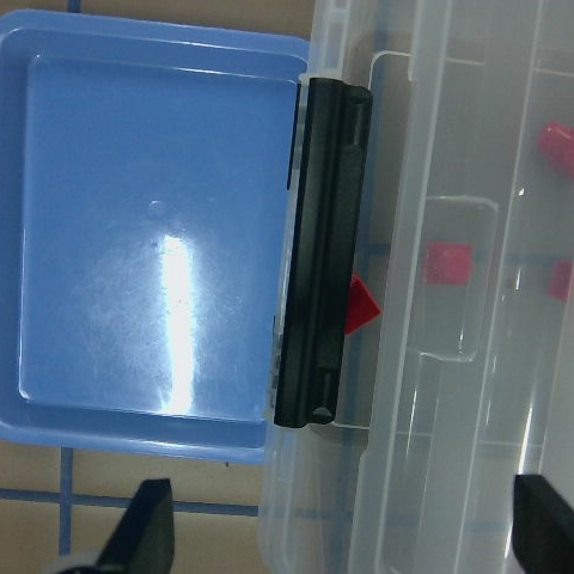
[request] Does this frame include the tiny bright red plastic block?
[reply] yes
